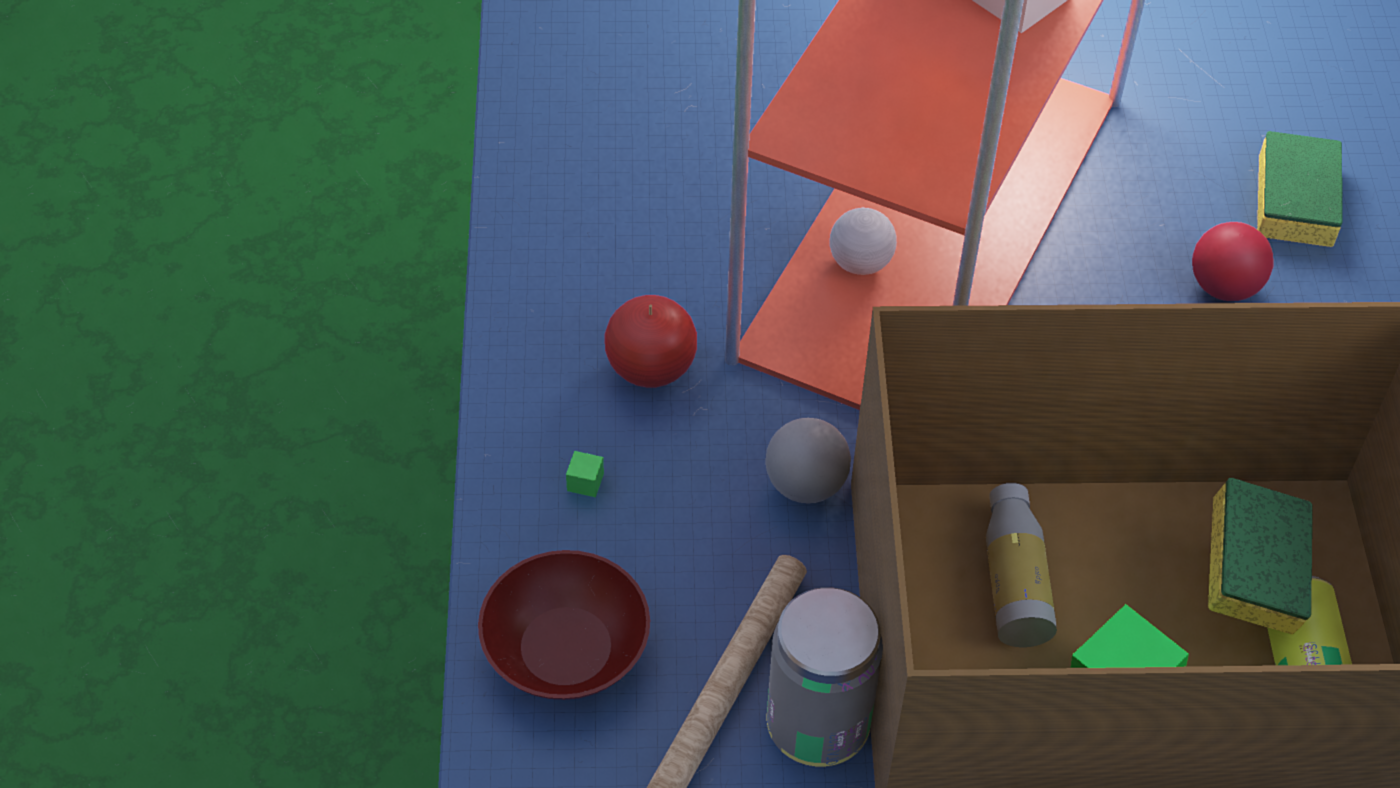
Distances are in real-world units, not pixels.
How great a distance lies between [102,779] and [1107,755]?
1199mm

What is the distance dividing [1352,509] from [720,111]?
0.66 m

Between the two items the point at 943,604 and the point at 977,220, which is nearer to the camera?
the point at 977,220

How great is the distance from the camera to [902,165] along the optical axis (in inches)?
60.19

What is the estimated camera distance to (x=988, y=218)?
182.8cm

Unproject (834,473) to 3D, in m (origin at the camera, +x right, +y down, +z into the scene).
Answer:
(0.103, 0.061, 1.611)

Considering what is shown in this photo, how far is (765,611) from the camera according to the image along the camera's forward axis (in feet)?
5.12

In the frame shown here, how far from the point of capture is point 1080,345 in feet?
5.00

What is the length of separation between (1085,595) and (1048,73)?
398 millimetres

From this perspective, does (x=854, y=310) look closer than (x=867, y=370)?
No

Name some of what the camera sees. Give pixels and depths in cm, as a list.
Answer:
- bowl (564,624): 157.7 cm

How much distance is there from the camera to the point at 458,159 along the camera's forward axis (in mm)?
2725

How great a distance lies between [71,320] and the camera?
2553 millimetres

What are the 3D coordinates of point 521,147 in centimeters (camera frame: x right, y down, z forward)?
(-16.0, -22.2, 188.3)

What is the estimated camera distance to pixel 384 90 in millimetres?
2800

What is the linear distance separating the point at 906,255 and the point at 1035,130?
19.7cm

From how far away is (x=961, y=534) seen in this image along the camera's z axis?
1.63 m

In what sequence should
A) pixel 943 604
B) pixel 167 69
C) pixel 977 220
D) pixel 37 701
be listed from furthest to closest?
pixel 167 69 → pixel 37 701 → pixel 943 604 → pixel 977 220
